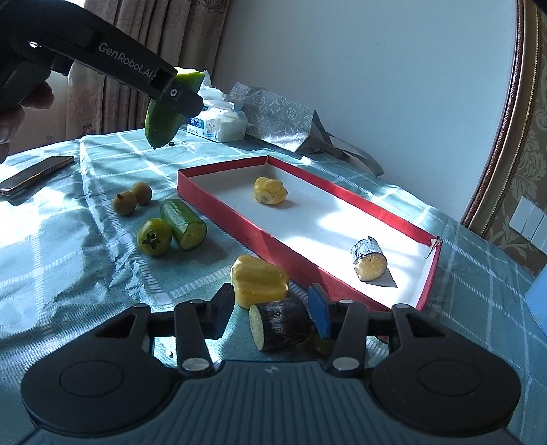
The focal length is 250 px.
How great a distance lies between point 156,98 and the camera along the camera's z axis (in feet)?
0.352

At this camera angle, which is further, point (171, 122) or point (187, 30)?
point (187, 30)

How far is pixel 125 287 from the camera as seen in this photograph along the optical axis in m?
0.182

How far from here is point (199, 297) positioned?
0.194 metres

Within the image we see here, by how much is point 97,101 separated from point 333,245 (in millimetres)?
1007

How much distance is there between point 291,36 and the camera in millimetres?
796

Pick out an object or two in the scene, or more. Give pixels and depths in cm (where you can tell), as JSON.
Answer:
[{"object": "green persimmon", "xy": [154, 237], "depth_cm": 20.6}, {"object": "red tray", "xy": [429, 273]}]

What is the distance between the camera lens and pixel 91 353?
0.165 ft

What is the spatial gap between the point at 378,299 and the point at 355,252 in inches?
2.12

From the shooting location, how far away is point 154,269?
20.6cm

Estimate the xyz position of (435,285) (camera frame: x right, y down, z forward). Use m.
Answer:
(0.206, 0.073, 0.268)

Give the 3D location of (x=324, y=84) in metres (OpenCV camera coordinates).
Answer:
(0.186, -0.501, 0.784)

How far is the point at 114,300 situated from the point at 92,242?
0.083m

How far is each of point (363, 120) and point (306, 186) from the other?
49.6 centimetres

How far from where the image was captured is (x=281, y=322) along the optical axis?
0.156 metres

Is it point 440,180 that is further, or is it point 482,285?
point 440,180

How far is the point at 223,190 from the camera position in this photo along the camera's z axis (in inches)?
13.89
